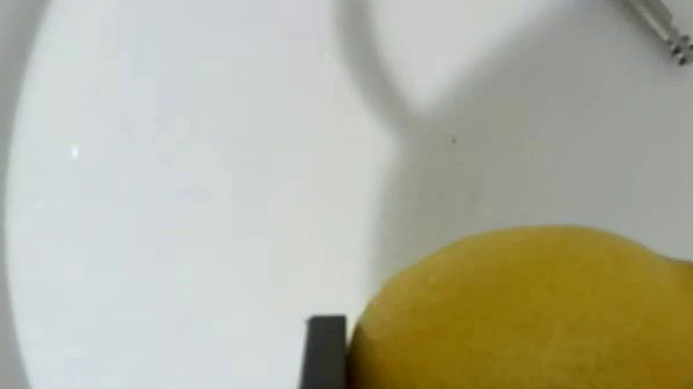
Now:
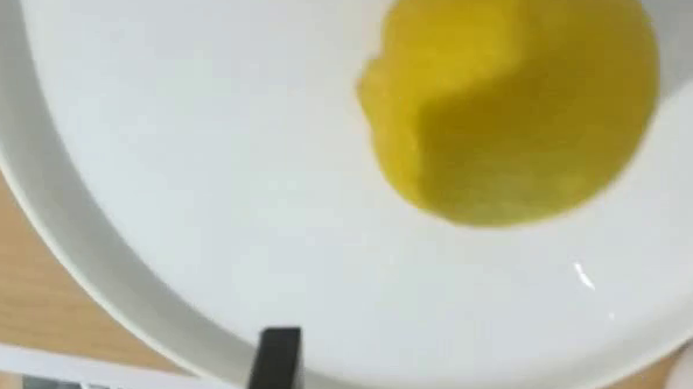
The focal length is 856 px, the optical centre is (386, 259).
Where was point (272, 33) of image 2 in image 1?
[293, 268]
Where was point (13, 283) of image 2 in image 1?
out of view
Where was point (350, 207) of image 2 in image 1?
out of view
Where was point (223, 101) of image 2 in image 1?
[228, 339]
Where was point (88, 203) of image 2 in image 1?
out of view
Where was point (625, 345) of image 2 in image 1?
out of view
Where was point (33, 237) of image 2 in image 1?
out of view
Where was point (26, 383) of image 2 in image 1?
out of view
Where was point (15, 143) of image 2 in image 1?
out of view
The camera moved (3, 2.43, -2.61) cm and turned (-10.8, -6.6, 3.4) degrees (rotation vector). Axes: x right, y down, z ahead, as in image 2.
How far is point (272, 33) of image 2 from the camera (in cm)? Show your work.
In image 1: (293, 268)
Lens distortion: small
Corrected for the turn = (293, 268) rotated by (10.8, 6.6, -3.4) degrees = (387, 108)
Disparity in x = 387 - 272 = 115 px
Pixels from centre = 387 - 386 = 1 px
Depth = (focal length * move right - pixels from centre * move ahead) / disparity = (856 * 3 - 1 * (-2.61)) / 115 = (2568 - (-2.61)) / 115 = 2570.61 / 115 = 22.4 cm
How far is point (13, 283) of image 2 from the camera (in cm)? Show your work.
In image 1: out of view, so can't triangulate
Depth: about 24.8 cm
